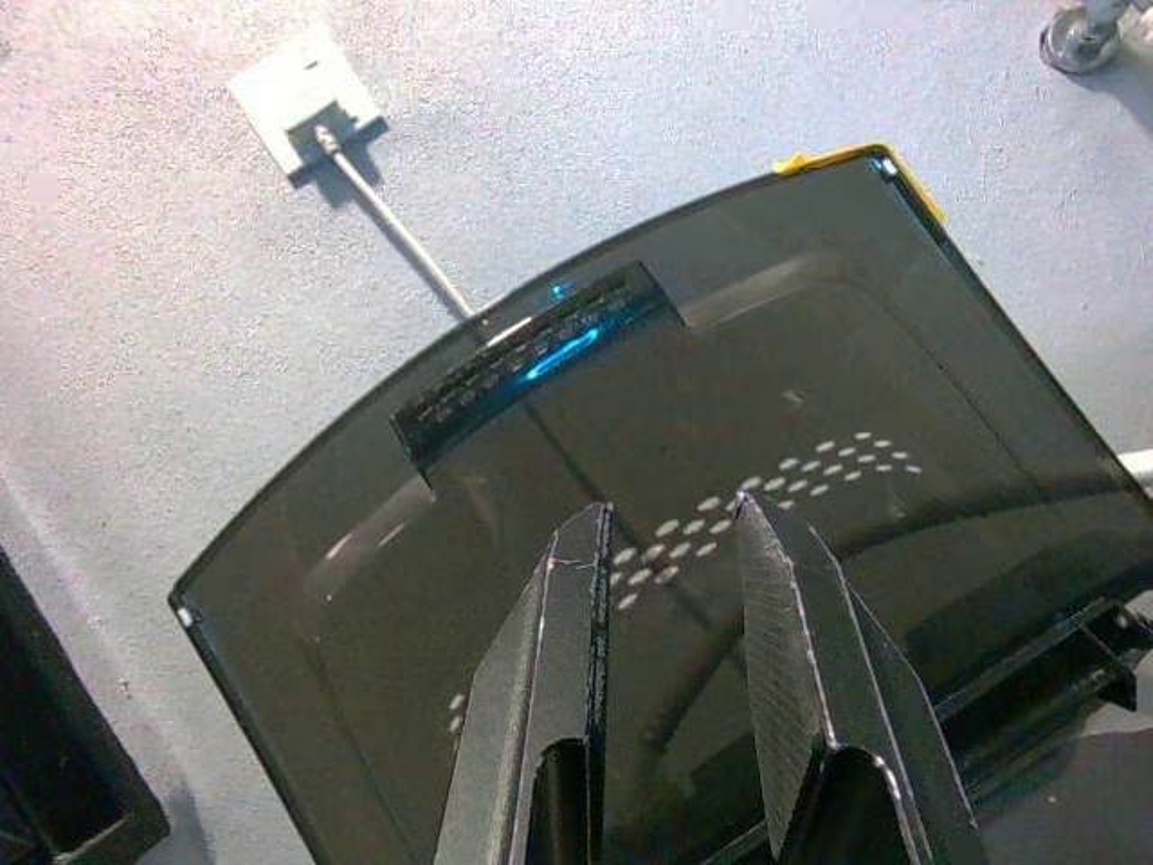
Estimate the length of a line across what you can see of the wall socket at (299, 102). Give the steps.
True span ~ 9.4 cm
Edge pixels: (256, 131), (351, 70)
Span in the image = sqrt((351 - 256)**2 + (131 - 70)**2) = 113 px
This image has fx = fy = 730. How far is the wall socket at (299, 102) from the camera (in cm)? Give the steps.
Depth = focal length * true span / span in the image = 730 * 9.4 / 113 = 60.7 cm
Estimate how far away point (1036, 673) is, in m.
0.336
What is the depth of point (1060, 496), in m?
0.341
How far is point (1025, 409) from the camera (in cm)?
35.9
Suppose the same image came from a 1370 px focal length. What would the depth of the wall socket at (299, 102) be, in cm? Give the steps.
Depth = focal length * true span / span in the image = 1370 * 9.4 / 113 = 114.0 cm
